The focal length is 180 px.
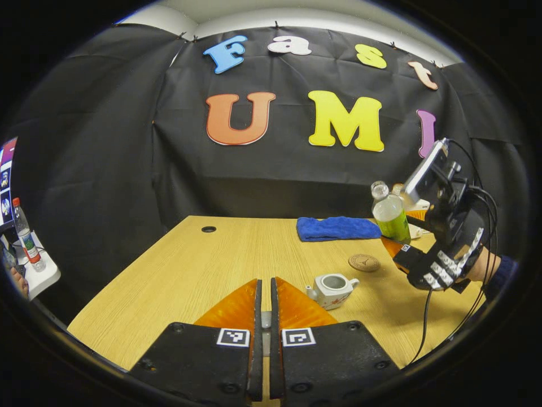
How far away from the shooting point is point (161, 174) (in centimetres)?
72.6

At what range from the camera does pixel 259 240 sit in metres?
0.54

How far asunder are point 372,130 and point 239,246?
75.6cm

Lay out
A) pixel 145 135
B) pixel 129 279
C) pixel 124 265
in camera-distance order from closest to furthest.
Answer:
pixel 129 279 → pixel 124 265 → pixel 145 135

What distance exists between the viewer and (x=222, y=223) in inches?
26.52

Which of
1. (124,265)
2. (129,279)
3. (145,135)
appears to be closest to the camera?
(129,279)

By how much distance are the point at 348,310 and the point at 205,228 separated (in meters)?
0.54

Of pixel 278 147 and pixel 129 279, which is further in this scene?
pixel 278 147

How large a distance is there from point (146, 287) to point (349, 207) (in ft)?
2.56

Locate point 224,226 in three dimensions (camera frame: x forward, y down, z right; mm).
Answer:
(641, 97, -168)

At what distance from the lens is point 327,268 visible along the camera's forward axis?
0.39 meters

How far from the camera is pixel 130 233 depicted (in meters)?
0.59

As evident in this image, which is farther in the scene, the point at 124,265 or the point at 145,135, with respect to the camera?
the point at 145,135

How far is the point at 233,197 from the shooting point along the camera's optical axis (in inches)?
29.40

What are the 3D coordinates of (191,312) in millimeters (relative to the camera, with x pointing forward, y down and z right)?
(220, 200, -127)

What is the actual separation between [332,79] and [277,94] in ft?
0.92

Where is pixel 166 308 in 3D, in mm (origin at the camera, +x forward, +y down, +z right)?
(215, 198, -173)

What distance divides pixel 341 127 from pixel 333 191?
31.8cm

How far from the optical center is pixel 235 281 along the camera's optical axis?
330mm

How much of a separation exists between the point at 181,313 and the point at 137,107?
89.4 cm

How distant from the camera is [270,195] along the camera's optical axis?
2.412ft

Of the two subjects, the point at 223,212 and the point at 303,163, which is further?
the point at 223,212

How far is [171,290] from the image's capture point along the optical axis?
26.4cm
